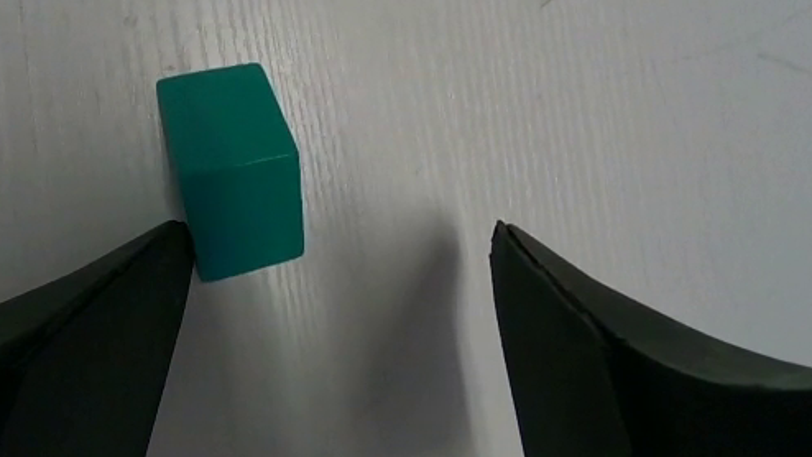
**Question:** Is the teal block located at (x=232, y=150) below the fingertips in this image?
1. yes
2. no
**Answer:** 2. no

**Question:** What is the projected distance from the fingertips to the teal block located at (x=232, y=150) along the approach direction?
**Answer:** 0.7cm.

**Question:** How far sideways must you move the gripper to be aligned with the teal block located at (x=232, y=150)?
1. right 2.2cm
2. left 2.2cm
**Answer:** 2. left 2.2cm

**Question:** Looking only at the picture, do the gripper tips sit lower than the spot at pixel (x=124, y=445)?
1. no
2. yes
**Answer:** 1. no

